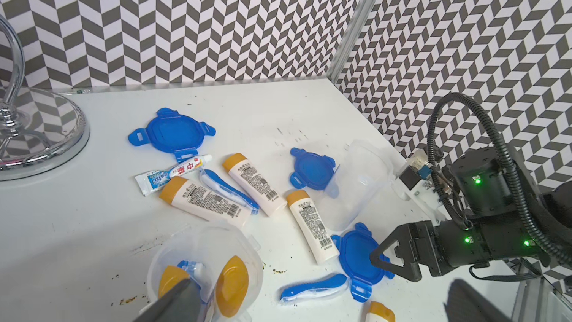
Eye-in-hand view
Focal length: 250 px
Query: Tell me the along-axis distance from the gripper's tips to the toothpaste tube at pixel (150, 180).
Result: 23.6 centimeters.
Query: I'm aiming for the white bottle at pixel (302, 207): left or right from here?
Result: Left.
Query: Is the toothpaste tube at pixel (150, 180) positioned to the left or right of the gripper in this frame?
Result: Left.
Query: How far away along the pointing direction is the white bottle at pixel (302, 207) from the gripper fingertips?
Result: 26.7 centimeters.
